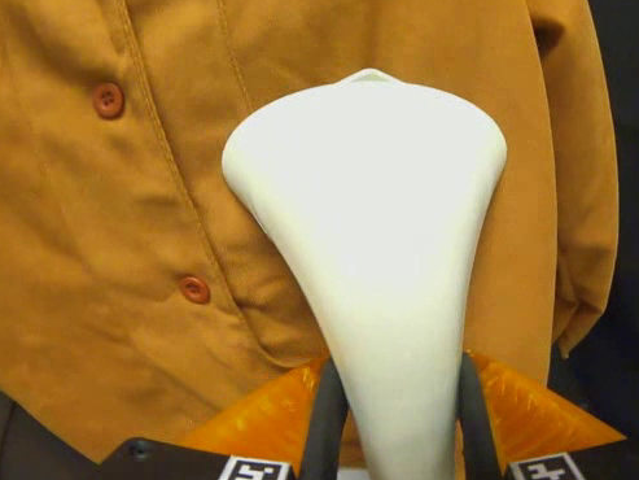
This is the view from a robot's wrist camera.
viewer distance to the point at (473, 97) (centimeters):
16.3
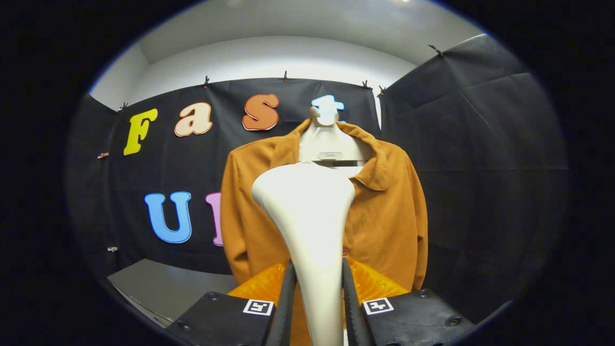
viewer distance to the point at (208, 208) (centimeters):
79.6
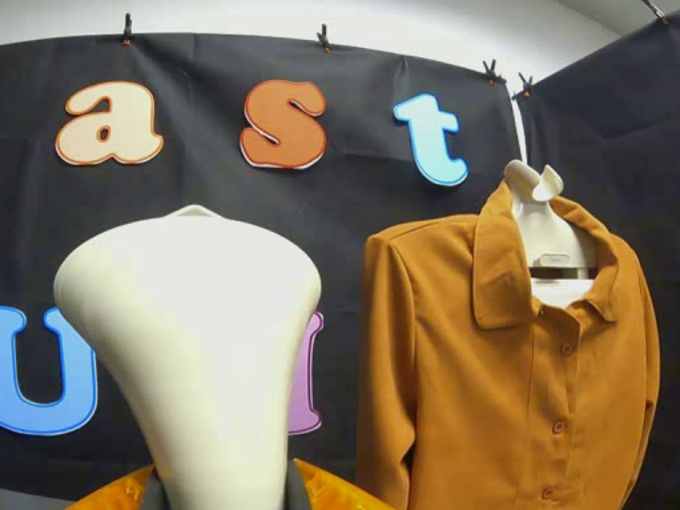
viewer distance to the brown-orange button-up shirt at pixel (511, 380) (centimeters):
41.6
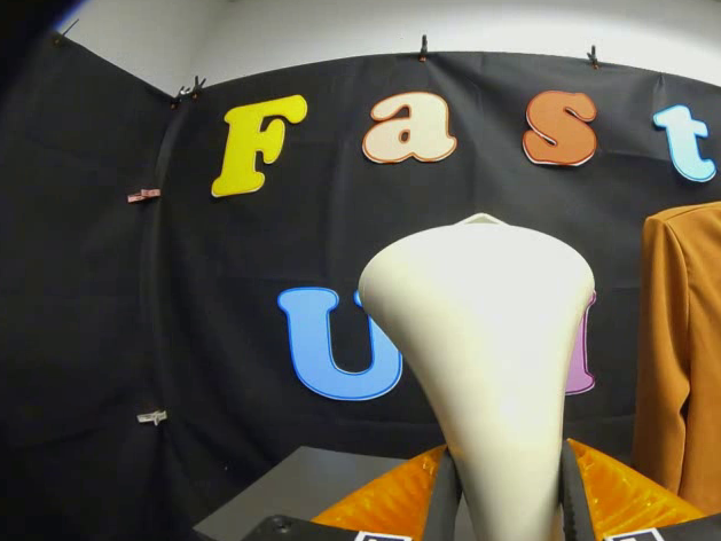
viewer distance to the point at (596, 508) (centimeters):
6.7
